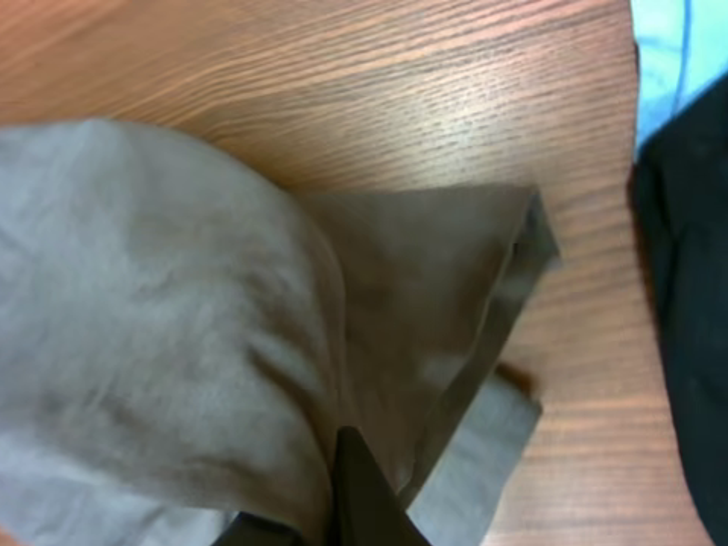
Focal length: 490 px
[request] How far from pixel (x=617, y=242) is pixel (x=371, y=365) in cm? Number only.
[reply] 14.4
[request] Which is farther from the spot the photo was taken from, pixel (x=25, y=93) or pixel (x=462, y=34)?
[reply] pixel (x=25, y=93)
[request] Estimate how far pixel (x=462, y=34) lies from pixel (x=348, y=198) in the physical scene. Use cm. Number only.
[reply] 10.6
